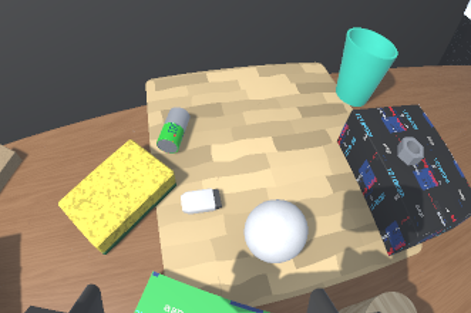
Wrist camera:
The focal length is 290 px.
The end effector reaches the battery with its fingertips after moving 38 mm to the left, 67 mm up and 220 mm forward.
The in-plane displacement between the gripper axis and the sponge seen at (118, 195) amounts to 85 mm to the left and 8 mm up.
The planar move that aligns the end effector with the nut is 199 mm to the right and 52 mm up.
Distance from the fingertips to the plug seen at (201, 201): 176 mm.
